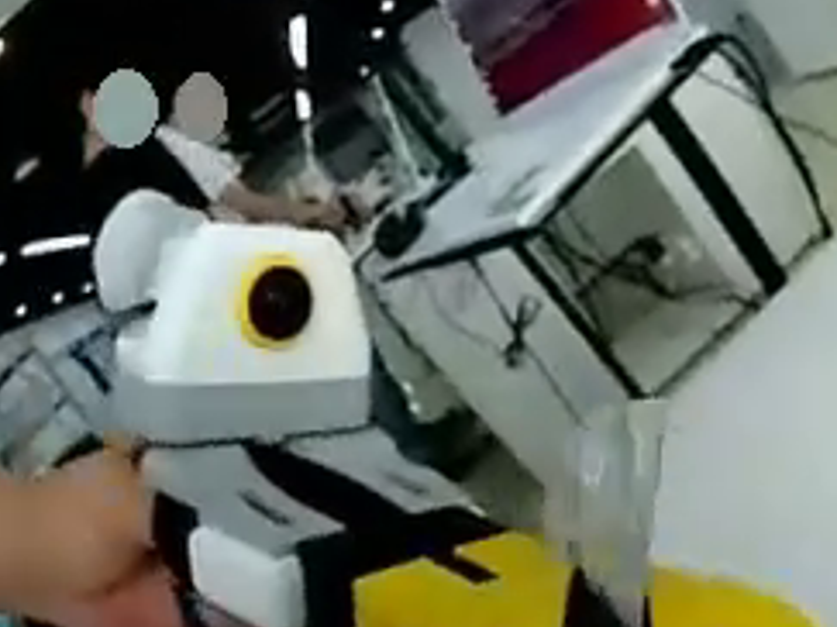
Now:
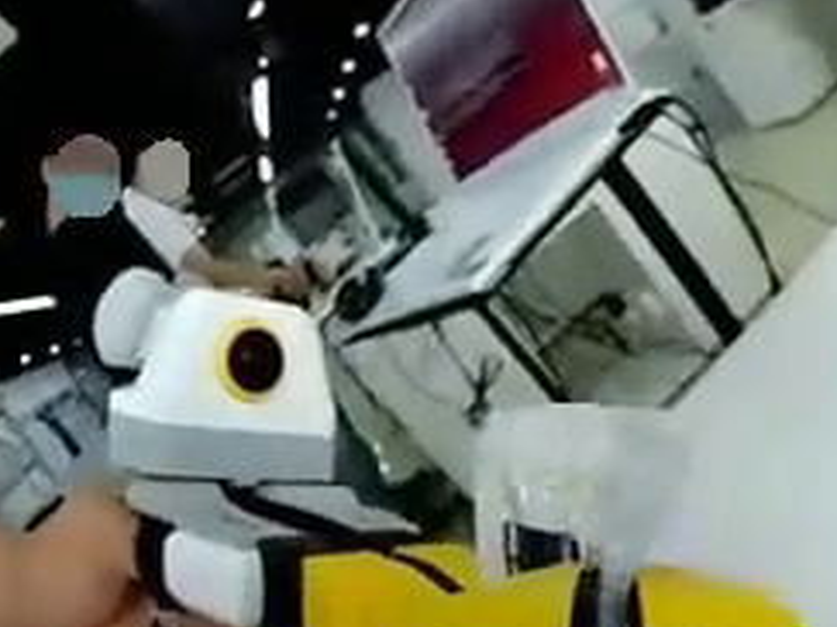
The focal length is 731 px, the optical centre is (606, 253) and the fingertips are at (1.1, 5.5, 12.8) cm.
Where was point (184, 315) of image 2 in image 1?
[199, 256]
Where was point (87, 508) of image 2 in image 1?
[101, 470]
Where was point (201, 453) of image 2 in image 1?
[218, 411]
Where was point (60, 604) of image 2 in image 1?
[73, 564]
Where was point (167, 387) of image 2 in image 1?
[179, 342]
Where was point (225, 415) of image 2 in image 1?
[245, 367]
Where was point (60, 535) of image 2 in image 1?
[72, 497]
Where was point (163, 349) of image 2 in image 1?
[175, 297]
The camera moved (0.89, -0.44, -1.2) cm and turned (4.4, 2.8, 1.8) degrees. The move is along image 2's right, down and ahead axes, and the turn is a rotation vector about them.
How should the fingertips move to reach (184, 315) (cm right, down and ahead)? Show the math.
Match in image 1: (199, 256)
Lens distortion: too large to triangulate
Estimated depth ~ 21.1 cm
Right of the camera ~ -13.9 cm
Down from the camera ~ 2.0 cm
Offset = (right, down, depth) - fingertips = (-13.9, 2.0, 21.1) - (1.1, 5.5, 12.8) = (-15.0, -3.5, 8.3) cm
Between the fingers? no
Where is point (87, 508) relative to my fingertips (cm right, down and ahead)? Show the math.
Match in image 1: (101, 470)
Lens distortion: too large to triangulate
Estimated depth ~ 19.4 cm
Right of the camera ~ -17.9 cm
Down from the camera ~ 8.8 cm
Offset = (right, down, depth) - fingertips = (-17.9, 8.8, 19.4) - (1.1, 5.5, 12.8) = (-19.0, 3.3, 6.6) cm
Between the fingers? no
